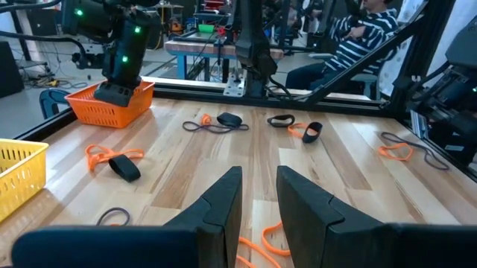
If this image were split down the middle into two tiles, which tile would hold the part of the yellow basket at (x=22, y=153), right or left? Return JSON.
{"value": "left"}
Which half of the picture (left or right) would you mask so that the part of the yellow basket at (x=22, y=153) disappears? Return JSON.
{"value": "left"}
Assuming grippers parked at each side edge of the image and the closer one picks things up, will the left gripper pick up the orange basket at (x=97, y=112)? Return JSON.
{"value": "yes"}
